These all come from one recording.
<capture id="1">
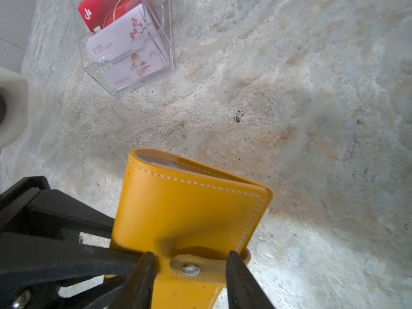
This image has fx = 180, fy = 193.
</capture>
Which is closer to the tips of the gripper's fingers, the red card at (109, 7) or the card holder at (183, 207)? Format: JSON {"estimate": "card holder"}
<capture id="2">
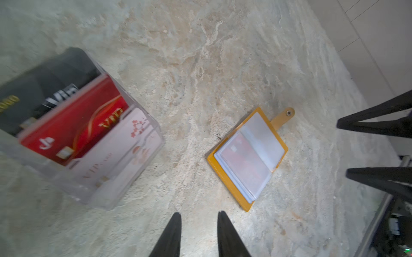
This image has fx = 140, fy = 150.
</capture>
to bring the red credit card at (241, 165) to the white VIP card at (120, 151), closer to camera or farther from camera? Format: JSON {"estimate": "closer"}
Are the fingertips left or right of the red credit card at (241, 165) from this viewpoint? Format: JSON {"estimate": "left"}
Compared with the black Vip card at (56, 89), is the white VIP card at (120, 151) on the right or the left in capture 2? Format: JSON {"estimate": "right"}
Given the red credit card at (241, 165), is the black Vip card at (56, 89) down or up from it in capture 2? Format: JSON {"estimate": "up"}
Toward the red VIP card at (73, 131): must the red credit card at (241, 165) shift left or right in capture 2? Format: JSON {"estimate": "left"}
